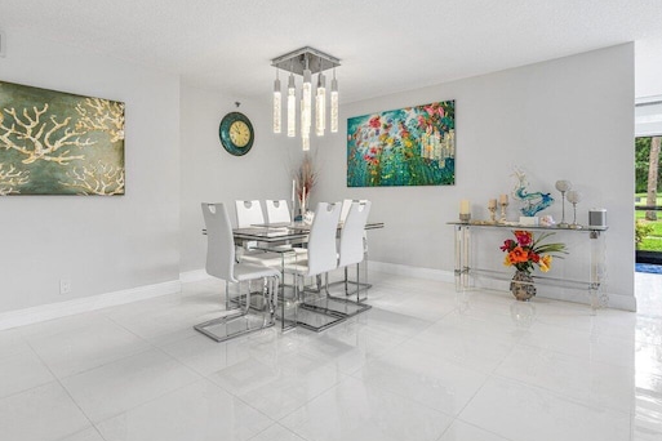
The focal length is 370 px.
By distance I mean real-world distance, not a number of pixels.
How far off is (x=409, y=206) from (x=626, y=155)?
2.27 meters

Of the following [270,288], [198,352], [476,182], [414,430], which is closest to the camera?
[414,430]

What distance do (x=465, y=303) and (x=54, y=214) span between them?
4.00 meters

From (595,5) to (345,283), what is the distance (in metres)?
3.26

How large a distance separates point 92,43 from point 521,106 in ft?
14.5

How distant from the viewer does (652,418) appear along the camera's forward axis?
1.98m

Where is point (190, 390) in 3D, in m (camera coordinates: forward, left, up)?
(2.05, 0.79, -0.94)

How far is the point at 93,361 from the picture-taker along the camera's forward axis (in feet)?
7.73

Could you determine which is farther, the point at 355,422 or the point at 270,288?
the point at 270,288

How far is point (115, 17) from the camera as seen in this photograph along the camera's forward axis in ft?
8.99

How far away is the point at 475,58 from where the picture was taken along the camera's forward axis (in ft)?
13.0

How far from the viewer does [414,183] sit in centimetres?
508

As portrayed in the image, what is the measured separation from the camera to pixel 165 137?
4.04m

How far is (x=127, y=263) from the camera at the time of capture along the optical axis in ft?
12.2

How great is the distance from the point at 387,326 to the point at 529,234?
1.92 meters

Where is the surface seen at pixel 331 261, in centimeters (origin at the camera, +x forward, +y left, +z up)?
(325, 1, -35)

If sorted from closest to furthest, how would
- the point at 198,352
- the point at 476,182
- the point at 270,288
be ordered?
the point at 198,352 → the point at 270,288 → the point at 476,182

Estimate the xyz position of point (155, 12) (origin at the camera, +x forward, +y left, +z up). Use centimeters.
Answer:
(269, 134, 159)

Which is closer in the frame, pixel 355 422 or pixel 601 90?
pixel 355 422

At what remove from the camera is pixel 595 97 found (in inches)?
152

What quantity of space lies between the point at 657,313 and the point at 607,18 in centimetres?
266

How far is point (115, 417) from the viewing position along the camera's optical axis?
1767mm

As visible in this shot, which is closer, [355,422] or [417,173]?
[355,422]
